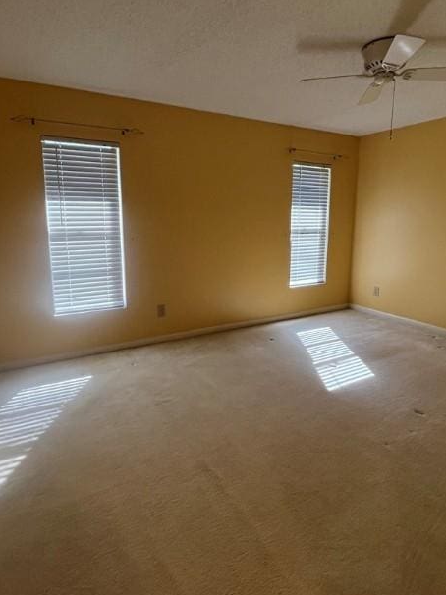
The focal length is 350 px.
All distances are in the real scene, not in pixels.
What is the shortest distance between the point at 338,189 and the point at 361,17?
9.62ft

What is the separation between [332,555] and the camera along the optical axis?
145 centimetres

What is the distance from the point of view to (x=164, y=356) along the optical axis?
3432 millimetres

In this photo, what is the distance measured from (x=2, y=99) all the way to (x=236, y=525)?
3.36 m

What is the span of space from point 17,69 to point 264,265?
118 inches

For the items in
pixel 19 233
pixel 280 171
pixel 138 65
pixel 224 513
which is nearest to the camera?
pixel 224 513

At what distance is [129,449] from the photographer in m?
2.10

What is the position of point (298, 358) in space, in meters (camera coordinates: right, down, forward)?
(0.72, 0.57, 3.33)

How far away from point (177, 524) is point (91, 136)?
119 inches

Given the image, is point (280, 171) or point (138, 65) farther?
point (280, 171)

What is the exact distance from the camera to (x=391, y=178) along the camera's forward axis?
4.29 m

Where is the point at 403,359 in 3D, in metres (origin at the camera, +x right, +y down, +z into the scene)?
(1.71, 0.58, 3.29)

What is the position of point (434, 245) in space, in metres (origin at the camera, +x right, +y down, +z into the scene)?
(2.45, -0.60, 3.94)

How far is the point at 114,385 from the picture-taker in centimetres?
286

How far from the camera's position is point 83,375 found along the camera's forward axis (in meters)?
3.04

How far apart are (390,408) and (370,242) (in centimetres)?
284

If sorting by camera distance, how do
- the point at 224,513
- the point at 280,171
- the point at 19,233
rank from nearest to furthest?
the point at 224,513, the point at 19,233, the point at 280,171

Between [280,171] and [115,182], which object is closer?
[115,182]

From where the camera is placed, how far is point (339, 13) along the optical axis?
1.81 meters

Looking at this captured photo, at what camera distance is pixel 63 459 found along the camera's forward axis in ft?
6.63

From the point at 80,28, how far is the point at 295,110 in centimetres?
220

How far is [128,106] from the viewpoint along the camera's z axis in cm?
321

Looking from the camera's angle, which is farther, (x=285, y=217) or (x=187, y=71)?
(x=285, y=217)
